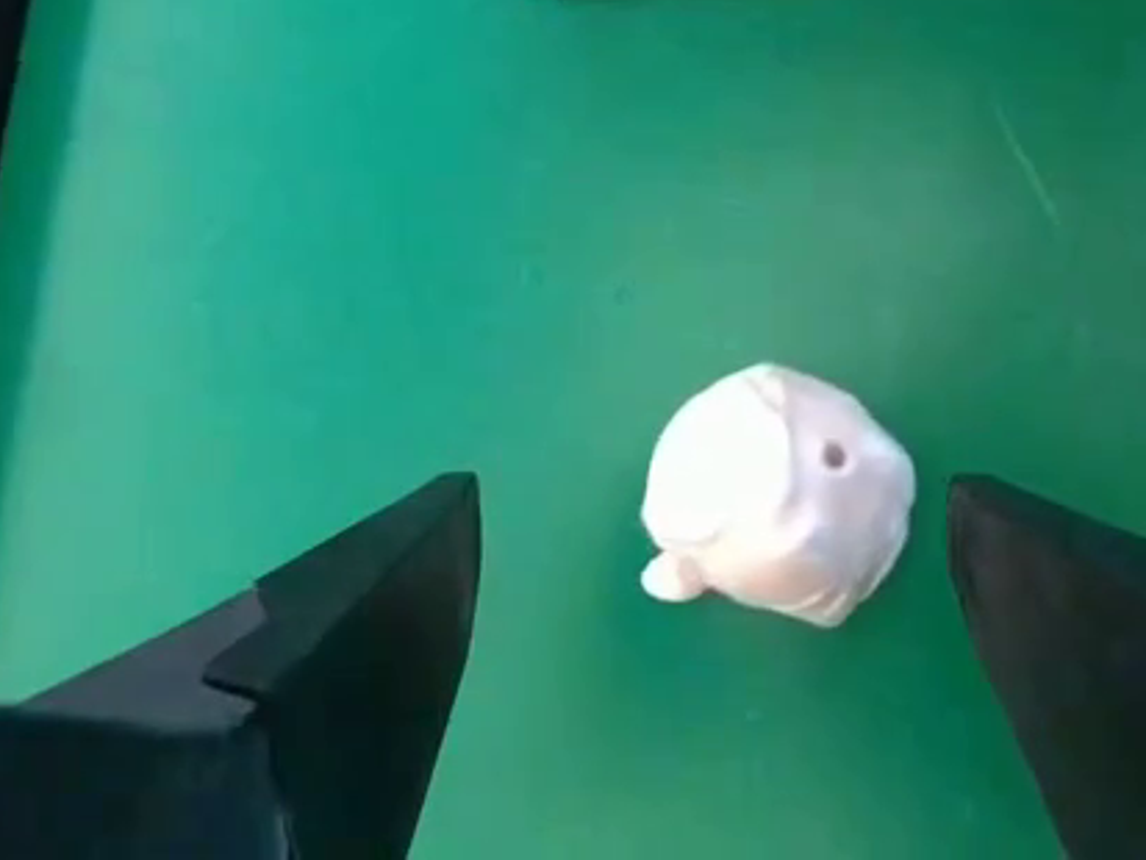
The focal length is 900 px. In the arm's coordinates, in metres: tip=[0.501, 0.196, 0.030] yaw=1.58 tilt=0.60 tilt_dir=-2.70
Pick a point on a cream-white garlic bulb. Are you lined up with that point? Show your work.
Cream-white garlic bulb: pixel (781, 497)
Going straight down, the gripper lands at: (730, 529)
Offset right in the picture ~ 0.007 m
Offset up in the picture ~ 0.004 m
Picture right, in the arm's axes = (cos(yaw), sin(yaw)) = (cos(1.58), sin(1.58)) = (-0.009, 1.000)
Picture up, in the arm's axes = (-sin(yaw), cos(yaw)) = (-1.000, -0.009)
Move = offset right * picture right + offset up * picture up = 0.007 * (-0.009, 1.000) + 0.004 * (-1.000, -0.009) = (-0.004, 0.007) m
Goal = tip + move = (0.501, 0.196) + (-0.004, 0.007) = (0.497, 0.203) m
Distance to move = sqrt((-0.004)**2 + 0.007**2) = 0.008 m
Lined up (within 0.02 m)? 0.008 < 0.02, so yes
